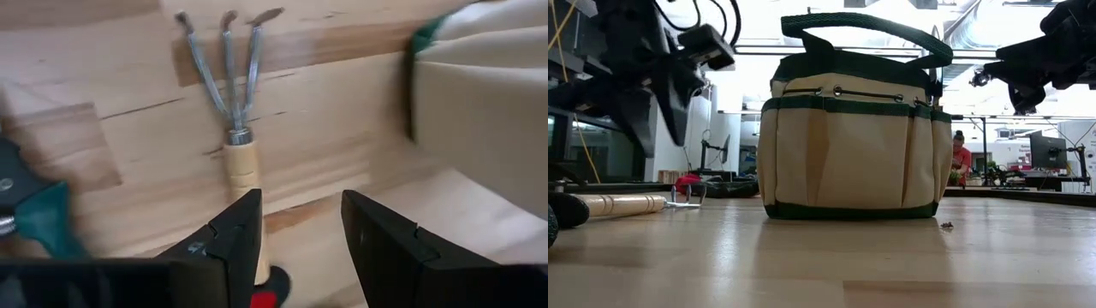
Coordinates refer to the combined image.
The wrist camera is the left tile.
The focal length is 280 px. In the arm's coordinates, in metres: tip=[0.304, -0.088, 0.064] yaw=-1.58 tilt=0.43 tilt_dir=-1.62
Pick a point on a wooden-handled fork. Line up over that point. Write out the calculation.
Wooden-handled fork: pixel (233, 111)
Where the gripper would land: (250, 155)
Gap right in the image: about -0.006 m
Gap up in the image: about 0.024 m
Image right, in the arm's axes = (cos(yaw), sin(yaw)) = (cos(-1.58), sin(-1.58)) = (-0.009, -1.000)
Image up, in the arm's axes = (-sin(yaw), cos(yaw)) = (1.000, -0.009)
Move = gap right * image right + gap up * image up = -0.006 * (-0.009, -1.000) + 0.024 * (1.000, -0.009) = (0.024, 0.006) m
Goal = tip + move = (0.304, -0.088) + (0.024, 0.006) = (0.328, -0.082) m
Length of the move = sqrt(0.024^2 + 0.006^2) = 0.025 m
Lined up to begin with (within 0.02 m)? 0.025 >= 0.02, so no
